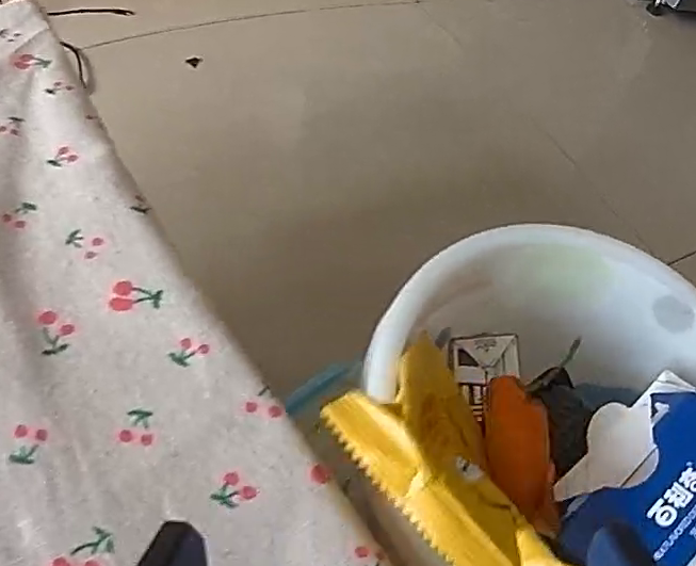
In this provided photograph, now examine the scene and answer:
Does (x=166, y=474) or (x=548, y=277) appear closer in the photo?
(x=166, y=474)

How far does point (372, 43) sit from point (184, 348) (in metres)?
0.81

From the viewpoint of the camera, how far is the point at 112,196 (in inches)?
9.27

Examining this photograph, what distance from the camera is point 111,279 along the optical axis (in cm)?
21.4

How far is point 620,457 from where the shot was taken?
9.52 inches

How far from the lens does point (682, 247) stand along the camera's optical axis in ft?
2.62

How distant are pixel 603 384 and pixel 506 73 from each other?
731 millimetres

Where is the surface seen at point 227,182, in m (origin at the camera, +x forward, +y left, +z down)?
(0.688, 0.128, -0.108)

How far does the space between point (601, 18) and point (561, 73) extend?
12.76 inches

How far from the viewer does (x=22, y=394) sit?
178 millimetres

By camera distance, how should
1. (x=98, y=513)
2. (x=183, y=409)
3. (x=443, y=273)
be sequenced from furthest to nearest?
(x=443, y=273) > (x=183, y=409) > (x=98, y=513)

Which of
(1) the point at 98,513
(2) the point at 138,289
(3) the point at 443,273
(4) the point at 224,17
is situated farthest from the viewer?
(4) the point at 224,17

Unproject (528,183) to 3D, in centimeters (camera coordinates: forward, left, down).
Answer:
(79.5, -22.3, -12.7)

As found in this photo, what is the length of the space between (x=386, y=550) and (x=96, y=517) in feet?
0.29

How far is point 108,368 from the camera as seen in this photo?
19.3cm

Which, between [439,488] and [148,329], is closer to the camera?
[439,488]

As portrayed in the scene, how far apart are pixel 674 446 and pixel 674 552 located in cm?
4.7

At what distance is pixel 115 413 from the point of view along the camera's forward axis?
18.4cm

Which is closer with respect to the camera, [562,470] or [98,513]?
[98,513]

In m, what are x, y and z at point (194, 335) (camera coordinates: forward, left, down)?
(0.208, 0.050, 0.016)

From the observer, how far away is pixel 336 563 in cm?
17.2

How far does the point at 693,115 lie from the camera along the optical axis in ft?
3.44
